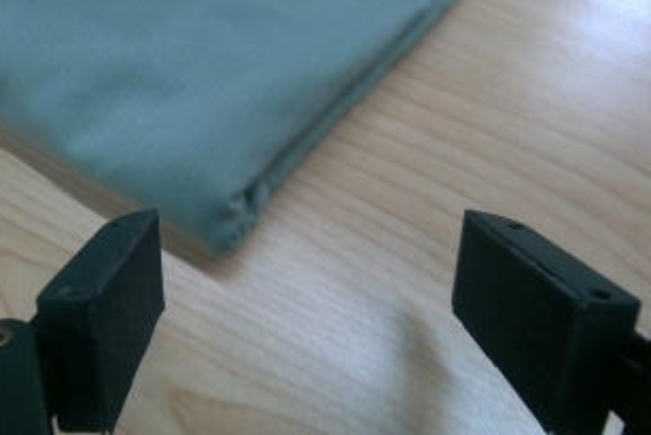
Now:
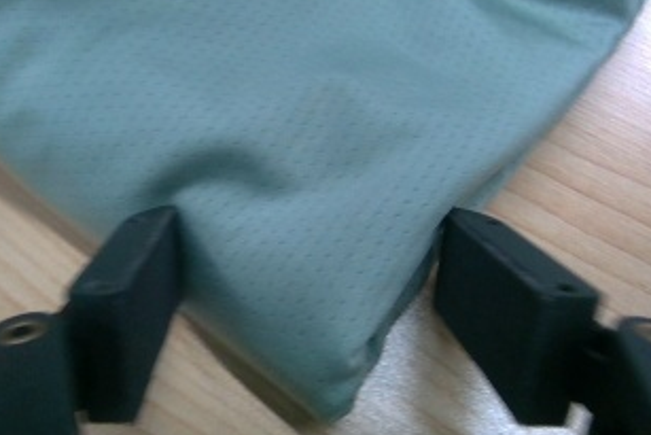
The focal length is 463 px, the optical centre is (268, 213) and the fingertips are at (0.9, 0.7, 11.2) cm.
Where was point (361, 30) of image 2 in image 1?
out of view
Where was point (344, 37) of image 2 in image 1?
out of view
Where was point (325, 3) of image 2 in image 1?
out of view
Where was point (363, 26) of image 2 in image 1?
out of view
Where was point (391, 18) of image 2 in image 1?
out of view
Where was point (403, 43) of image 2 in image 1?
out of view
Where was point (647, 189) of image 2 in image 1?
[463, 99]
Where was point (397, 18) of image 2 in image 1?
out of view
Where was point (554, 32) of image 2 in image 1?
out of view
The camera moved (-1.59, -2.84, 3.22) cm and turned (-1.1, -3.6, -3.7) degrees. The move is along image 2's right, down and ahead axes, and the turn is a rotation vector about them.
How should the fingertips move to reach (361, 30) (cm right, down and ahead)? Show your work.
In image 1: out of view, so can't triangulate
Depth by eye ≈ 10.6 cm
Right of the camera = (x − centre x) × depth / focal length = (361 − 268) × 10.6 / 463 = 2.1 cm
Down from the camera = (y − centre y) × depth / focal length = (30 − 213) × 10.6 / 463 = -4.2 cm
From the fingertips = (right, down, depth) − fingertips = (2.1, -4.2, 10.6) − (0.9, 0.7, 11.2) = (1.2, -4.9, -0.6) cm
Would the fingertips close on that exact spot? no
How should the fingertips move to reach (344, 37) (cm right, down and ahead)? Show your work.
In image 1: out of view, so can't triangulate
Depth by eye ≈ 11.3 cm
Right of the camera = (x − centre x) × depth / focal length = (344 − 268) × 11.3 / 463 = 1.9 cm
Down from the camera = (y − centre y) × depth / focal length = (37 − 213) × 11.3 / 463 = -4.3 cm
From the fingertips = (right, down, depth) − fingertips = (1.9, -4.3, 11.3) − (0.9, 0.7, 11.2) = (1.0, -5.0, 0.1) cm
Would the fingertips close on that exact spot? no
